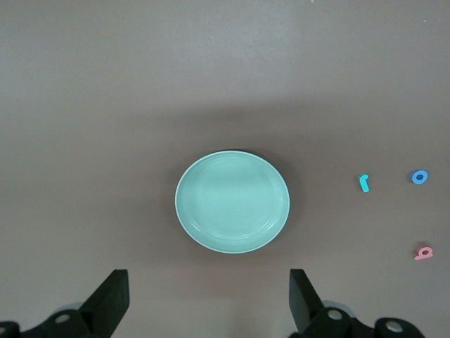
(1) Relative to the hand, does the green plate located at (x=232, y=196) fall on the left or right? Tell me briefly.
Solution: Going by the photo, right.
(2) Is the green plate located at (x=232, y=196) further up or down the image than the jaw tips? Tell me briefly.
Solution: The green plate located at (x=232, y=196) is further up in the image.
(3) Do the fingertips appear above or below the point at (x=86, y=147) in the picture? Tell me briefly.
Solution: In the picture, the fingertips are below the point at (x=86, y=147).
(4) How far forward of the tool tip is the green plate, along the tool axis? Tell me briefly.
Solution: 32.7 centimetres forward.
